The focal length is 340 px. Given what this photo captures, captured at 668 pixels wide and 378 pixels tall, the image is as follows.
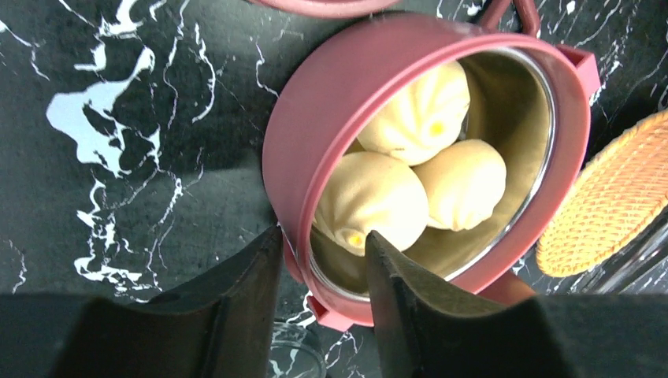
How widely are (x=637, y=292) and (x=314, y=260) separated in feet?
2.22

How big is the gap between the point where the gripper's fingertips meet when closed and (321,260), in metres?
0.02

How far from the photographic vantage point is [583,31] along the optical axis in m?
0.21

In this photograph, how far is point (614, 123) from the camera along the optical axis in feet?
0.90

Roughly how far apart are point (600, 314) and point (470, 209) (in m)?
0.15

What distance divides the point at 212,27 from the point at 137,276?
0.14m

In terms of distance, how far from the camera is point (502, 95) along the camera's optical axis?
166mm

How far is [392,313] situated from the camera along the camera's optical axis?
0.273 feet

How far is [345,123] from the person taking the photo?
0.11 metres

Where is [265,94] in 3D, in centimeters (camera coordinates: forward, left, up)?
(15.8, 2.9, 4.5)

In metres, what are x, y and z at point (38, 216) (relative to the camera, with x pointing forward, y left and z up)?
(0.150, 0.129, -0.011)

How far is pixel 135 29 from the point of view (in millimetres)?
127

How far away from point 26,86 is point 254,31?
3.42 inches

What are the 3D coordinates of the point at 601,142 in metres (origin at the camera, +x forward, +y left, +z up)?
(0.283, -0.230, 0.042)

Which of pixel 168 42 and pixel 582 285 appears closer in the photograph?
pixel 168 42

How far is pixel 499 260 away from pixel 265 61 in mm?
166

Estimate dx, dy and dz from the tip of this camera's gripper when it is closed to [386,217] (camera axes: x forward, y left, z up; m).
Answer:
(0.002, -0.028, 0.006)

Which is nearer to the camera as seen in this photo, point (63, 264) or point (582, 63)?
point (582, 63)

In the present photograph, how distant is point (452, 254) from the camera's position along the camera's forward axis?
201 millimetres

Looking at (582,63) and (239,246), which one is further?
(239,246)

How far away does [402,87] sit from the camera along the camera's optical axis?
10.6cm

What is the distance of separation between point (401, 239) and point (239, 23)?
117mm

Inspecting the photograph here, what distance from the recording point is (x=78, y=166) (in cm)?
14.5

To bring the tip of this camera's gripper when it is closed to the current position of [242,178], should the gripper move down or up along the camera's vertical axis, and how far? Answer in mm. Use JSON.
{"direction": "up", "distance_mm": 25}

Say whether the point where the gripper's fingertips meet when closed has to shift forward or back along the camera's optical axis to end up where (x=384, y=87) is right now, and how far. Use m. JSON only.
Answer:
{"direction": "back", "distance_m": 0.043}

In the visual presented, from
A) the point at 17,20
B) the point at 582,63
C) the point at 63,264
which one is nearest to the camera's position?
the point at 17,20

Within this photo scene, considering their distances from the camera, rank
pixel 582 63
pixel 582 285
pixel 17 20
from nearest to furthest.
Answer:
pixel 17 20 < pixel 582 63 < pixel 582 285
